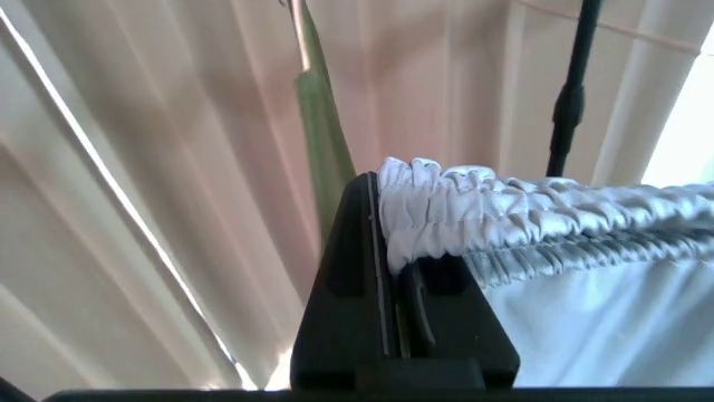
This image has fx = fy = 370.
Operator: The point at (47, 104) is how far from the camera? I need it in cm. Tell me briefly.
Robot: Depth: 40.1 cm.
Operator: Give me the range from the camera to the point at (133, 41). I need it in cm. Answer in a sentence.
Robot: I'd estimate 39.7 cm.
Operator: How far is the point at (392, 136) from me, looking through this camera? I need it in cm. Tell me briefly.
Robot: Close to 60.1 cm.
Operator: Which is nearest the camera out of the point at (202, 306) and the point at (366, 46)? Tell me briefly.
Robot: Should be the point at (366, 46).
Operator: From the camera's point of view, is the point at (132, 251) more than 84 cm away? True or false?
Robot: false
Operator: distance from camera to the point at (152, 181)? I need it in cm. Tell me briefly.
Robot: 49.8 cm.
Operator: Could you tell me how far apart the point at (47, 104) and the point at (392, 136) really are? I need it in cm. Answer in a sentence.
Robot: My estimate is 45.8 cm.
